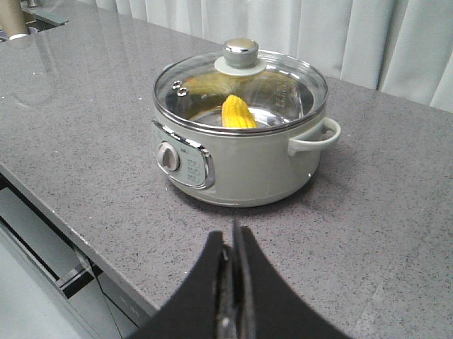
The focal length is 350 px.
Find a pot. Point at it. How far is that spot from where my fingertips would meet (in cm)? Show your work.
Where the fingertips would meet: at (233, 256), depth: about 11.7 cm
Pot: at (225, 166), depth: about 41.4 cm
Forward = object depth - fingertip depth = 41.4 - 11.7 = 29.7 cm
Right of the fingertips: about -0.2 cm
Down from the fingertips: about -2.6 cm
Distance = sqrt(forward^2 + right^2 + down^2) = sqrt(29.7^2 + (-0.2)^2 + (-2.6)^2) = 29.8 cm
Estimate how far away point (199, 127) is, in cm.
40.1
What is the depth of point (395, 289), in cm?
38.5
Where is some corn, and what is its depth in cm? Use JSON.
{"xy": [236, 116], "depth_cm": 50.4}
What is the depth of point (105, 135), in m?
0.633
